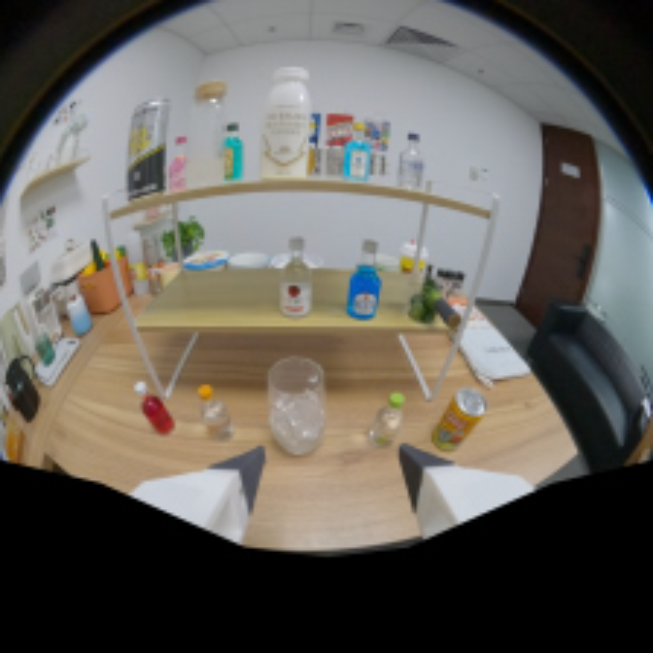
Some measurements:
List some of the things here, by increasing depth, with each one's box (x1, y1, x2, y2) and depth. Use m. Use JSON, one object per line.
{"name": "yellow beverage can", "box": [431, 388, 487, 452], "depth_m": 0.286}
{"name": "small teal bottle", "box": [224, 122, 245, 181], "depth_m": 0.289}
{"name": "clear liquor bottle", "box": [280, 236, 312, 318], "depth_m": 0.293}
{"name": "small teal bottle", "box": [344, 122, 370, 181], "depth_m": 0.295}
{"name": "small bottle with orange cap", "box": [198, 385, 233, 440], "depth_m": 0.302}
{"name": "small red bottle", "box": [134, 382, 175, 434], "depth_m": 0.303}
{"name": "small bottle with green cap", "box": [367, 394, 405, 446], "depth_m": 0.308}
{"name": "small teal bottle", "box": [347, 239, 382, 321], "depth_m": 0.310}
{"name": "clear liquor bottle", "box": [396, 134, 423, 189], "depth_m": 0.312}
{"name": "clear glass cup", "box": [268, 356, 326, 455], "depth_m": 0.319}
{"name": "two-tier wooden shelf rack", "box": [102, 178, 498, 399], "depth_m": 0.353}

